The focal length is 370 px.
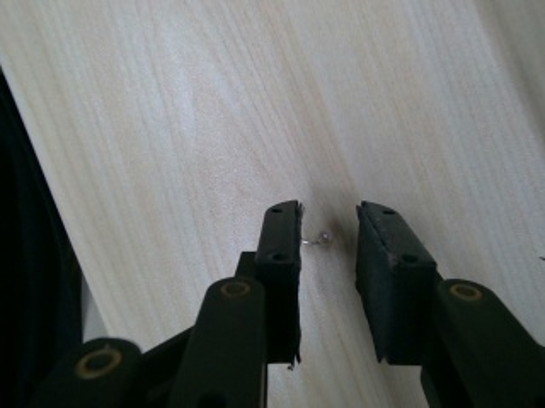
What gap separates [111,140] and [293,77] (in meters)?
0.068

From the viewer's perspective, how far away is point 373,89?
0.372 feet

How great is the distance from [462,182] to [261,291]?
0.076m

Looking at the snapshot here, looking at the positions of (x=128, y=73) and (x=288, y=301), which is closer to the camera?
(x=288, y=301)

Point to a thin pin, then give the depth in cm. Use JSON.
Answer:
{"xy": [319, 238], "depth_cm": 12.1}

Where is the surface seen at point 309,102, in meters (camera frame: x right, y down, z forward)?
(0.012, -0.032, 0.118)

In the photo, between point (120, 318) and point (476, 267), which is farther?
point (120, 318)

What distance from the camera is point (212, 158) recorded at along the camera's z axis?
126mm

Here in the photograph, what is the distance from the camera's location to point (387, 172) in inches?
4.51

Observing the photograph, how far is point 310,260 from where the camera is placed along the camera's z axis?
12.2 cm

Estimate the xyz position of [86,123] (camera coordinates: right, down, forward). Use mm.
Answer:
(-66, -29, 135)

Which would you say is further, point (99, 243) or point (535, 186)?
point (99, 243)

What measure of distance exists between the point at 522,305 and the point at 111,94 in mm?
152

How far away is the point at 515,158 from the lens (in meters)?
0.106

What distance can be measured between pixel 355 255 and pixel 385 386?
45 mm

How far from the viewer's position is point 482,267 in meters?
0.110

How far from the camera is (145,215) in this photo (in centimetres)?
13.3

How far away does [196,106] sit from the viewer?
12.6 cm
